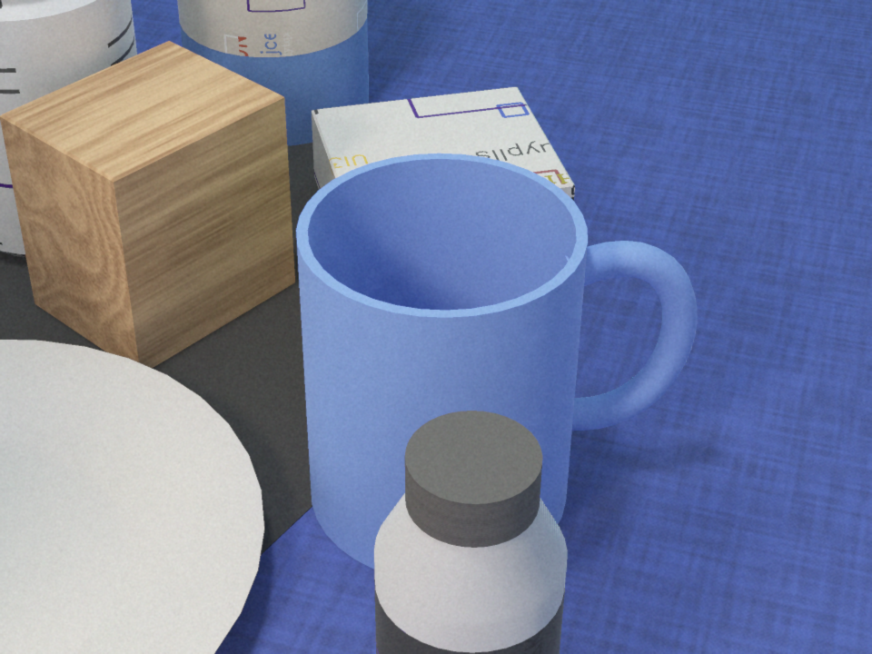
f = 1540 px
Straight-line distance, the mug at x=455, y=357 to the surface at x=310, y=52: 9.8 in.
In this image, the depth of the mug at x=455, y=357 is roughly 15.1 in.
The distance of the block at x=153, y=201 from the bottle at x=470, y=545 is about 7.5 in.
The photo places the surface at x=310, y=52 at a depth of 23.5 in.
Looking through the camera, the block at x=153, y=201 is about 18.6 in away.
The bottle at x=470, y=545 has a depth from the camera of 13.0 in.
